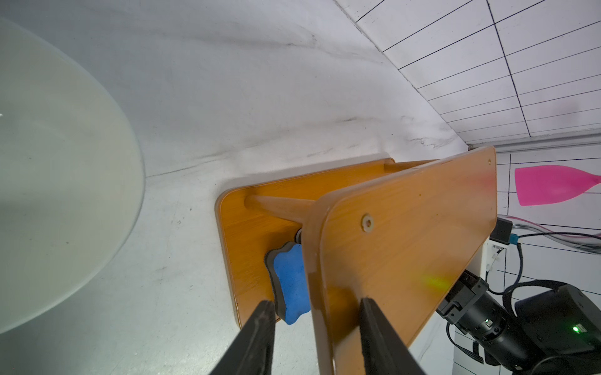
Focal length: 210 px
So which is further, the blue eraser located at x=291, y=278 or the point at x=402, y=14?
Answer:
the point at x=402, y=14
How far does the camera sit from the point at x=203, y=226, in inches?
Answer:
7.2 in
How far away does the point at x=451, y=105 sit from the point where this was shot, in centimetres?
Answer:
50.7 cm
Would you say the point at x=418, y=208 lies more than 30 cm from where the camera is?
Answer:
no
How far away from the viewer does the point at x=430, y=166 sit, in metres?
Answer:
0.138 m
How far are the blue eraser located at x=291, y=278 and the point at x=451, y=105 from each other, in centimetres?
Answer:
53.8 cm
